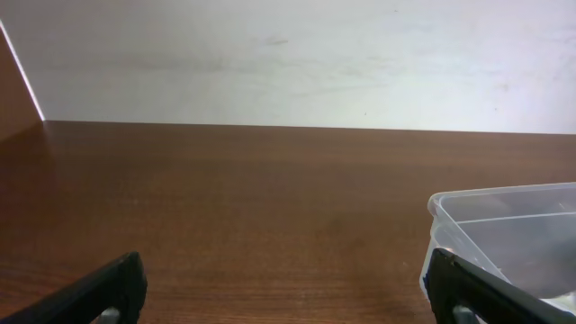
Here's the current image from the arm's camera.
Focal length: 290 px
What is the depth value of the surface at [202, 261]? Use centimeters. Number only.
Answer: 31.1
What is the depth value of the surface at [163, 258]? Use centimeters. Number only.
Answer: 31.3
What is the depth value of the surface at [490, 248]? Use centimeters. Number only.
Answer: 29.7
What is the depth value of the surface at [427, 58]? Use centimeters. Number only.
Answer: 55.4
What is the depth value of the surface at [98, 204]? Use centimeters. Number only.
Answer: 39.0
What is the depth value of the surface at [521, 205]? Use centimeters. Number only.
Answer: 27.3
